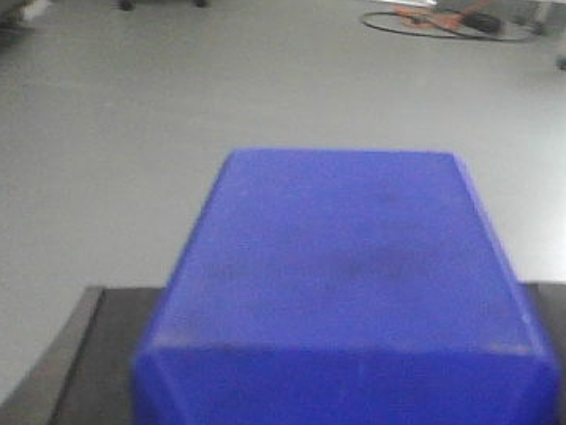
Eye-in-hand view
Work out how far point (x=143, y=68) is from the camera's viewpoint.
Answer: I'd estimate 2883 millimetres.
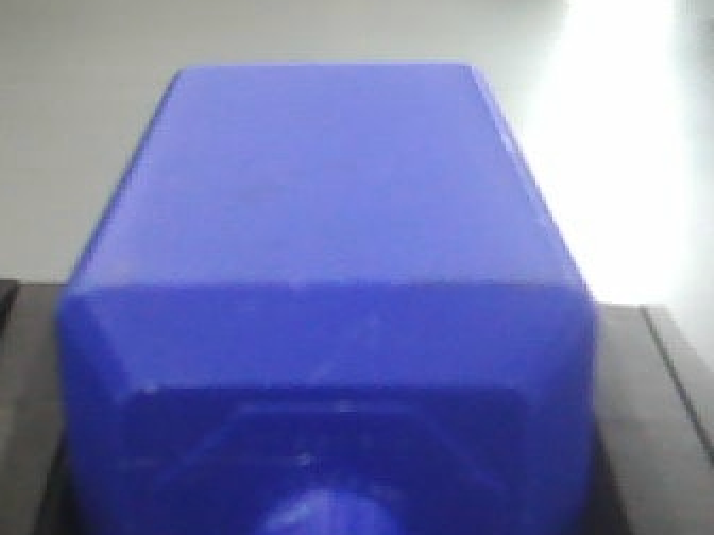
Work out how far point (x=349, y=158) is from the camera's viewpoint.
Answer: I'd estimate 105 millimetres.
